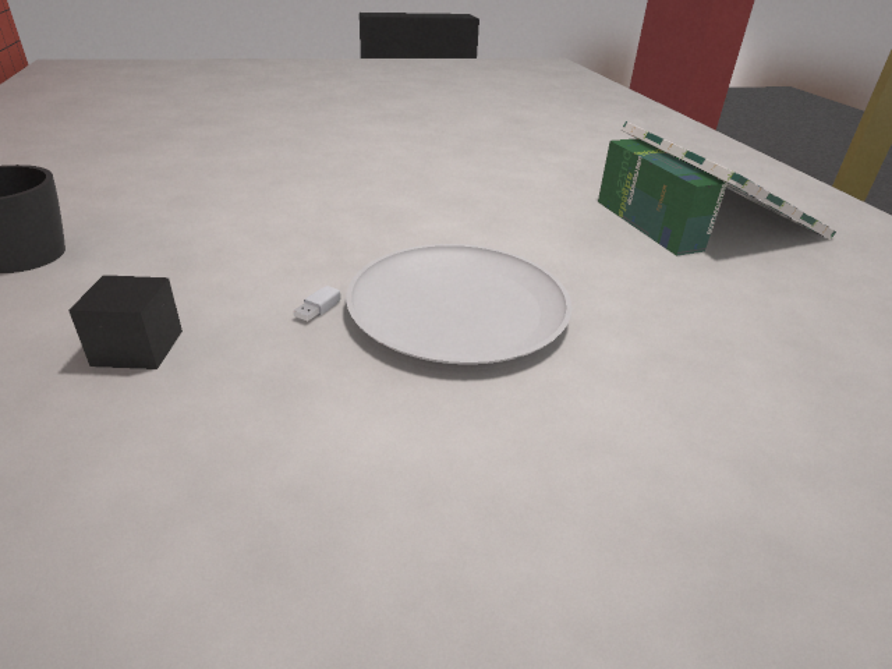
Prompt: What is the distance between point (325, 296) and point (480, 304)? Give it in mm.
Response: 107

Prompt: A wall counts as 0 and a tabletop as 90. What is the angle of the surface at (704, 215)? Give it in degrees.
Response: 0

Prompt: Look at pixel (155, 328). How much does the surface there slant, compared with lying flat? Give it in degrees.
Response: 90

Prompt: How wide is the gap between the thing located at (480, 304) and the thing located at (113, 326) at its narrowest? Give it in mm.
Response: 104

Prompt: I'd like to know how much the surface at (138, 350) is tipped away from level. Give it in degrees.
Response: 90

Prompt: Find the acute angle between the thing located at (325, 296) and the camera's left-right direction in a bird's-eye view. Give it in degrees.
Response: 61

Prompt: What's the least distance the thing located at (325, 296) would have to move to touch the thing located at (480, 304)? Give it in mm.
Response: 7

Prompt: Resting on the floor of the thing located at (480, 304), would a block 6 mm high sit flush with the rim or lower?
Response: Yes.

